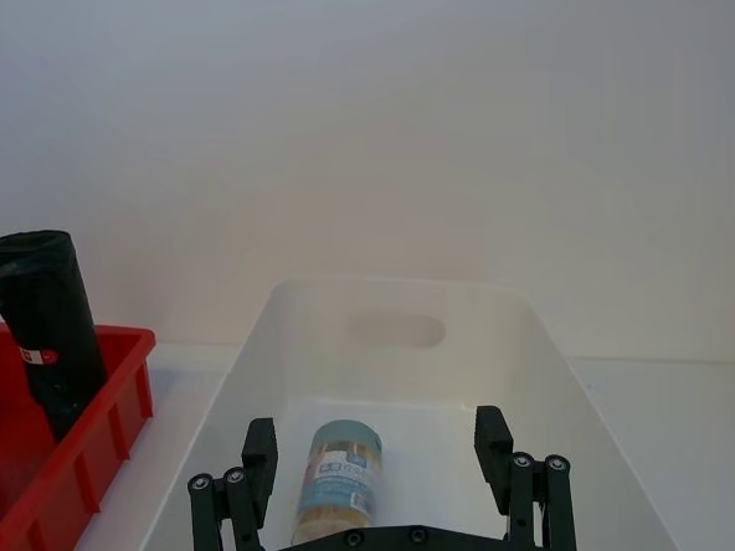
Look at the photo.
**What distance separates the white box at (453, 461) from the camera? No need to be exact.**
361 mm.

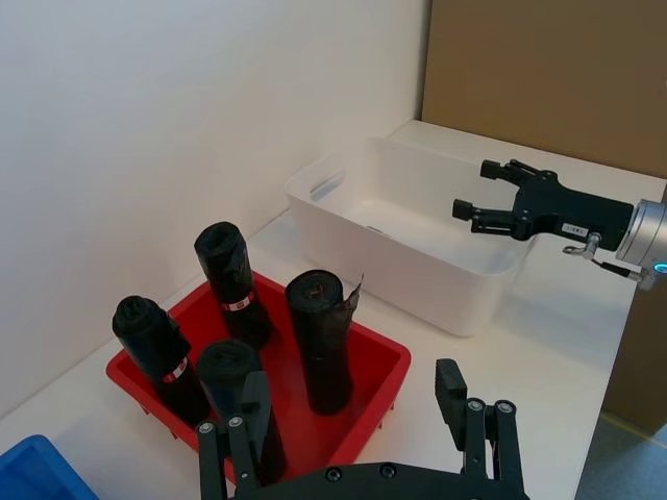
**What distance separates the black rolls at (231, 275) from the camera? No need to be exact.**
375 mm.

